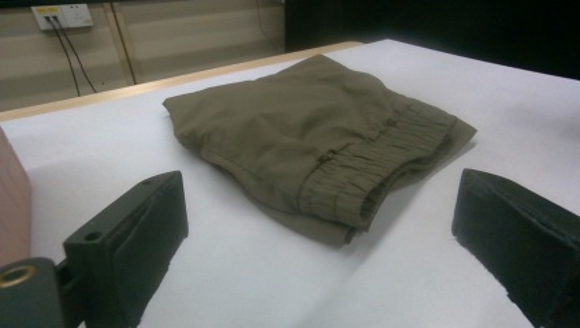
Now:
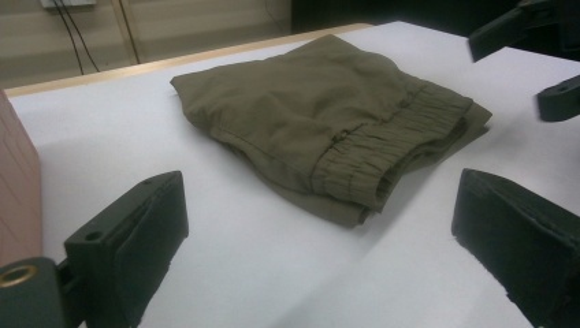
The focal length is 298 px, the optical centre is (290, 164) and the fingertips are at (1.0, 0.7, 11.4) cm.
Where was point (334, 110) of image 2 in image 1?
[322, 130]
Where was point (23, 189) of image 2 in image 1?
[13, 214]
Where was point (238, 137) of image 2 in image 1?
[227, 159]
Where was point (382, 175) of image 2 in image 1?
[366, 195]
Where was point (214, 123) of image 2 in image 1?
[204, 145]
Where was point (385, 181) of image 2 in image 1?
[370, 200]
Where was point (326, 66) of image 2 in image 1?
[315, 85]
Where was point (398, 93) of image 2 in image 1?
[385, 112]
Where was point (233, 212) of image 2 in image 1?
[222, 233]
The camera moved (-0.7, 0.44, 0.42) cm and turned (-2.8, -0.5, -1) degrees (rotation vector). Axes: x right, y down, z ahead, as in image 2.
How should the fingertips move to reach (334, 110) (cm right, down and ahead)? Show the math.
In image 1: (322, 130)
Lens distortion: small
With the camera's turn undone = (322, 130) rotated by (2.8, 0.5, 1) degrees = (326, 116)
Shift in x = 326 - 334 = -8 px, too small to triangulate
Depth ≈ 26.0 cm
Right of the camera = (x - centre x) * depth / focal length = (334 - 290) * 26.0 / 298 = 3.8 cm
Down from the camera = (y - centre y) * depth / focal length = (110 - 164) * 26.0 / 298 = -4.7 cm
Offset = (right, down, depth) - fingertips = (3.8, -4.7, 26.0) - (1.0, 0.7, 11.4) = (2.8, -5.4, 14.6) cm
Between the fingers? no
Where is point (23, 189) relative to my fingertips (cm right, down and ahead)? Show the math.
In image 1: (13, 214)
Lens distortion: small
With the camera's turn undone = (13, 214) rotated by (2.8, 0.5, 1) degrees = (19, 194)
Shift in y = 194 - 189 = 5 px, too small to triangulate
Depth ≈ 17.8 cm
Right of the camera ≈ -16.1 cm
Down from the camera ≈ 1.5 cm
Offset = (right, down, depth) - fingertips = (-16.1, 1.5, 17.8) - (1.0, 0.7, 11.4) = (-17.1, 0.8, 6.4) cm
Between the fingers? no
